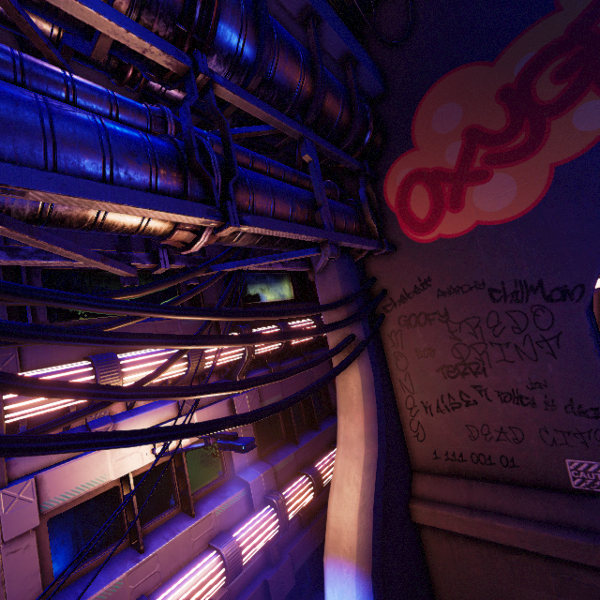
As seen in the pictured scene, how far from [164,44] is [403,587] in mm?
11290

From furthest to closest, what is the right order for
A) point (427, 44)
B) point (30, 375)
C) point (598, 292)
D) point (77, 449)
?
point (598, 292) → point (427, 44) → point (30, 375) → point (77, 449)

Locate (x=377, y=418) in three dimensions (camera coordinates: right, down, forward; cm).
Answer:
(190, 291, 735)

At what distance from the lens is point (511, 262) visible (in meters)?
6.90

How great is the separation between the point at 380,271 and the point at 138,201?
7.09m

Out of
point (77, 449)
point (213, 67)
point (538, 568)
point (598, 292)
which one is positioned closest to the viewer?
point (77, 449)

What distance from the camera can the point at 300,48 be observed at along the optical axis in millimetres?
5617

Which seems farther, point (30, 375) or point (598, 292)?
point (598, 292)

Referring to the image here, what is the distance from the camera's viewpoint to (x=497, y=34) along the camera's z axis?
6793 millimetres

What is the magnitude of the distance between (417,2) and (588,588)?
13977mm

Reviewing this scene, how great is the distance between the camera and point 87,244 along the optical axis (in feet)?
21.0

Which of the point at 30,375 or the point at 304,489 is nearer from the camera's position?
the point at 30,375

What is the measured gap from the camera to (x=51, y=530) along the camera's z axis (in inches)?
219

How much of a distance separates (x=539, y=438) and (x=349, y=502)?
4.54 meters

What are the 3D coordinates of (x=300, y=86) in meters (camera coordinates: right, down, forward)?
(0.01, -4.05, 5.70)

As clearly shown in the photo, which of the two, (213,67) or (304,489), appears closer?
(213,67)

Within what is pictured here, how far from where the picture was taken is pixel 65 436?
2.88 metres

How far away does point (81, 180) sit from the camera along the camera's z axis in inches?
107

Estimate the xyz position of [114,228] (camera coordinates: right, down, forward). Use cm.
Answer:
(-228, -88, 369)

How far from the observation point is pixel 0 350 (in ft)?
16.3

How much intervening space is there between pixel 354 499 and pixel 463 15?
1151 centimetres

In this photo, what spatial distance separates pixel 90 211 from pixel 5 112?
3.26 feet

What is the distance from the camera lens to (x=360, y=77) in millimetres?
7676
